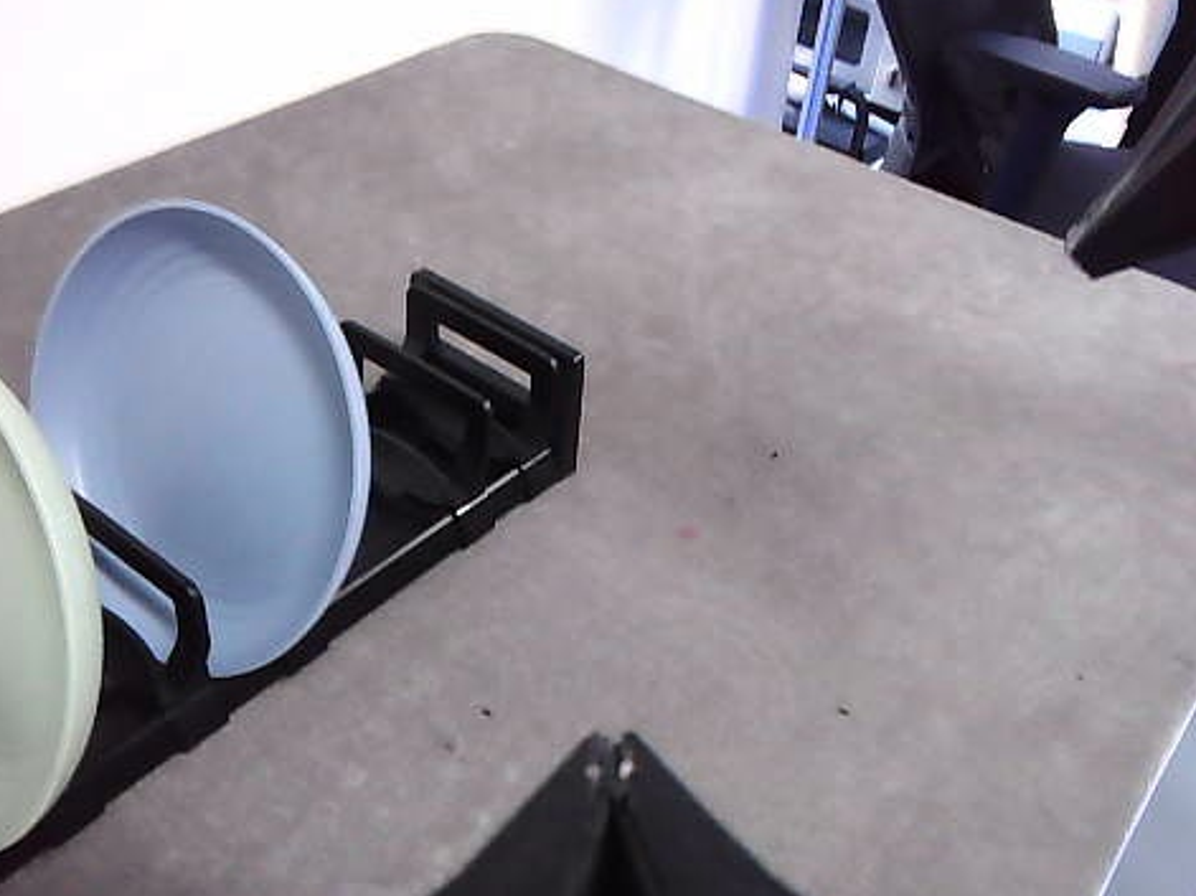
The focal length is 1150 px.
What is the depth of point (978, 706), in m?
0.547
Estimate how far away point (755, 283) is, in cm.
81.0
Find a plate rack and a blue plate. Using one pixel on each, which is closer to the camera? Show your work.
Plate rack: at (471, 399), depth ≈ 56.8 cm
Blue plate: at (199, 399), depth ≈ 50.6 cm
Depths: 50.6 < 56.8
Closer: blue plate
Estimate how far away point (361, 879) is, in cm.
45.7
